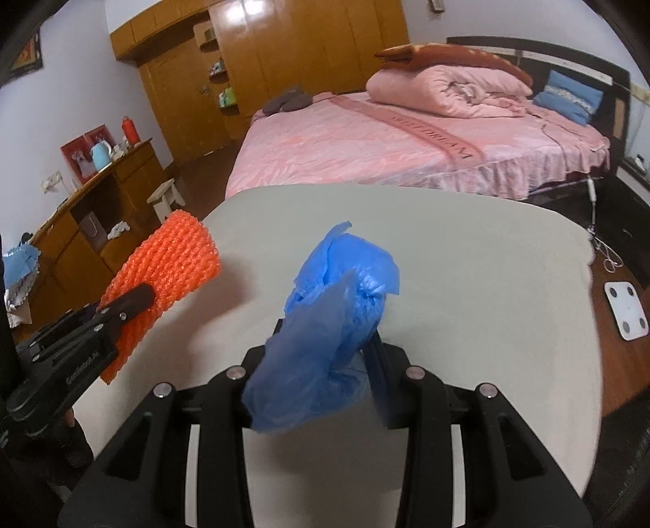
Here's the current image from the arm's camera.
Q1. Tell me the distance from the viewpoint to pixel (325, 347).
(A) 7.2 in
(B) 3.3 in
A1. B

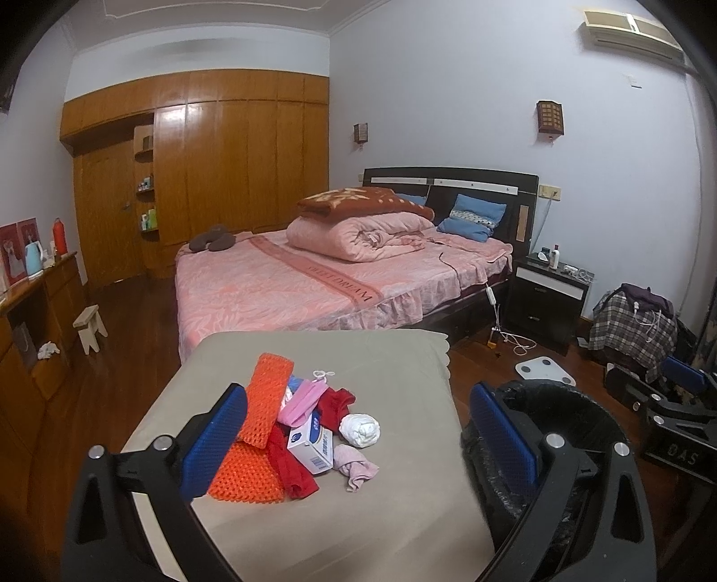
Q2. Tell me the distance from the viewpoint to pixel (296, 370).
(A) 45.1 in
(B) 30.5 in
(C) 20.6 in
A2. C

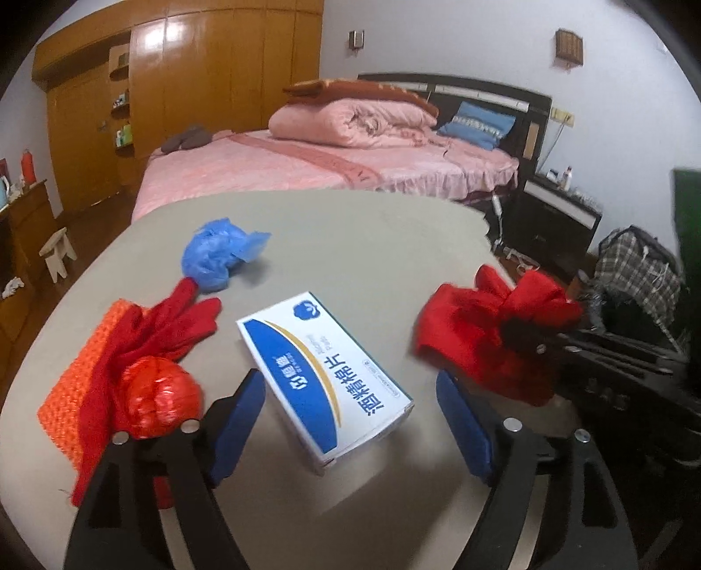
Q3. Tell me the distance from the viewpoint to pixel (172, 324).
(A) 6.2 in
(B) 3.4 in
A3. A

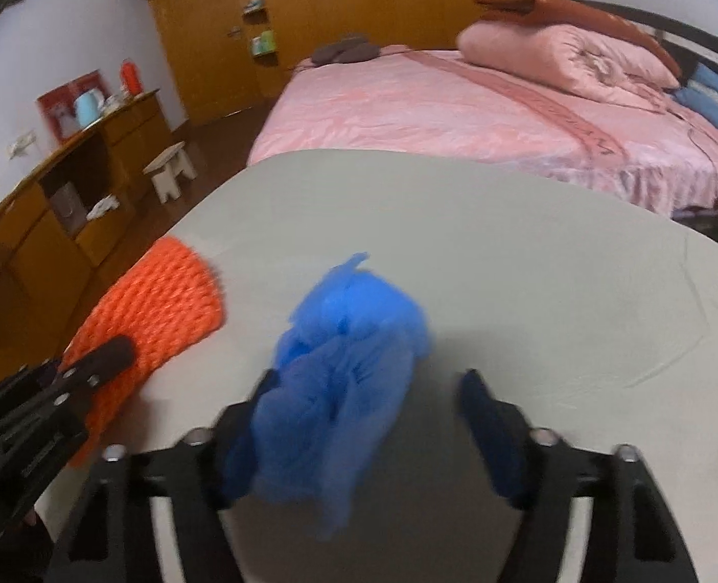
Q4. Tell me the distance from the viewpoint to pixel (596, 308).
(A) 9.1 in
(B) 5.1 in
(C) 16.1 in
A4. B

